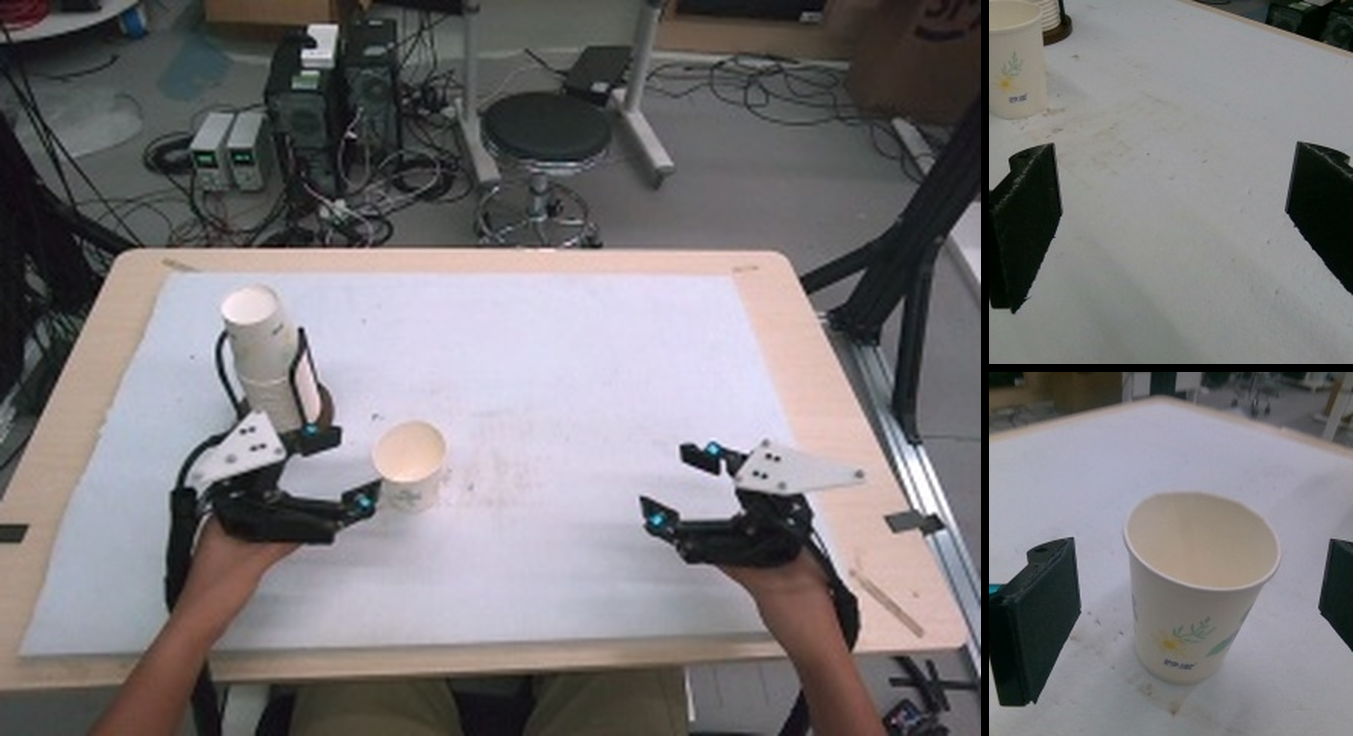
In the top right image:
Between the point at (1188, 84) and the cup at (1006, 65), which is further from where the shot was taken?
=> the point at (1188, 84)
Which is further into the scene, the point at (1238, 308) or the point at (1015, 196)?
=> the point at (1238, 308)
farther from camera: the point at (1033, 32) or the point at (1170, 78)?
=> the point at (1170, 78)
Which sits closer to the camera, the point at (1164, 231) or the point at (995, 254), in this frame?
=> the point at (995, 254)
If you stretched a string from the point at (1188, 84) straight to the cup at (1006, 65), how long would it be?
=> 176 millimeters
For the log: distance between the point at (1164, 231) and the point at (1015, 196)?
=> 136 millimeters
